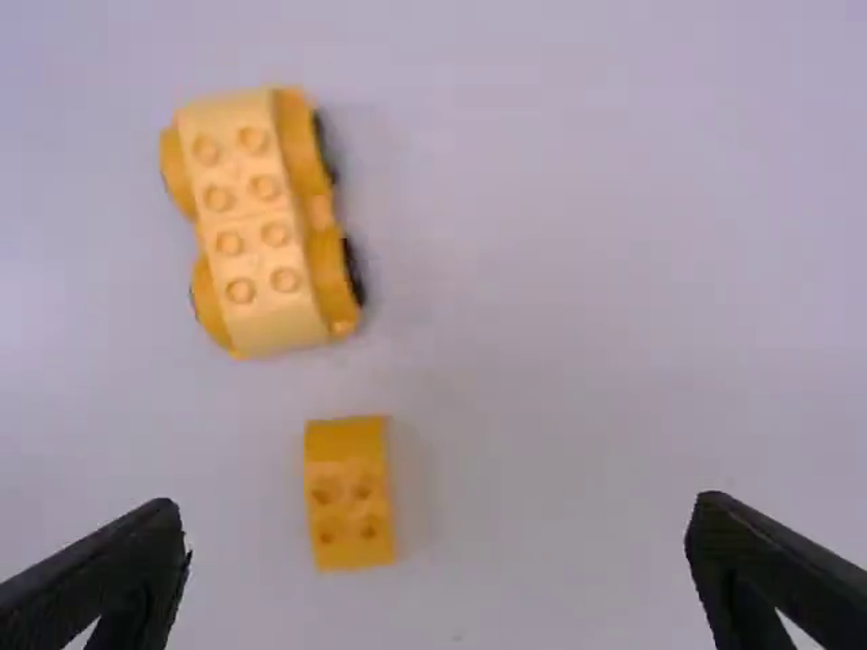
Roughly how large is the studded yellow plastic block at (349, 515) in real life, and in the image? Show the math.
Actual size ≈ 5.5 cm
Edges: (343, 419), (353, 568)
Size in the image = √((353 - 343)² + (568 - 419)²) = 149 px
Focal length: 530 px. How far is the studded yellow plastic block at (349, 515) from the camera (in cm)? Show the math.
Depth = focal length · actual size / size in the image = 530 · 5.5 / 149 = 19.6 cm
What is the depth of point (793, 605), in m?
0.068
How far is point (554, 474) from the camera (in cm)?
22.1
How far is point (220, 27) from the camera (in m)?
0.202
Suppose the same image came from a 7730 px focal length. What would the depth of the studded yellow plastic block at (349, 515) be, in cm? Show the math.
Depth = focal length · actual size / size in the image = 7730 · 5.5 / 149 = 285.3 cm
